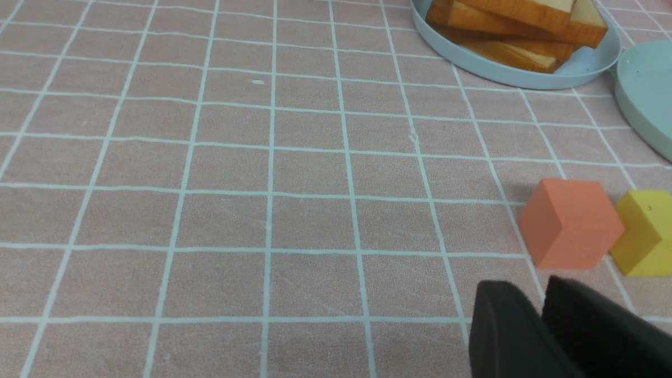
**Question:** how about the orange block at x=569, y=224, is it farther than 570 mm from the camera
**Answer:** no

**Question:** From the camera, how far is the spot at pixel x=75, y=52?
**Answer:** 346 mm

**Question:** In terms of distance to the camera, which is greater: the spot at pixel x=511, y=181 or the yellow block at x=654, y=233?
**Answer:** the spot at pixel x=511, y=181

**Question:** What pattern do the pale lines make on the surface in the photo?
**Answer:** A grid

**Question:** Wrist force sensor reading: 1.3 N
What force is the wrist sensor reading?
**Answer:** 1.3 N

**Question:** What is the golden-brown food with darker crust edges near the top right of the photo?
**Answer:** Slices of bread

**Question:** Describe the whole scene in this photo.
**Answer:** A brownish surface with light lines fills most of the view. Bread sits on a light blue plate at the top right, next to part of a mint-green dish, and a salmon block and a yellow block sit side by side lower down. Dark gripper parts show at the bottom right.

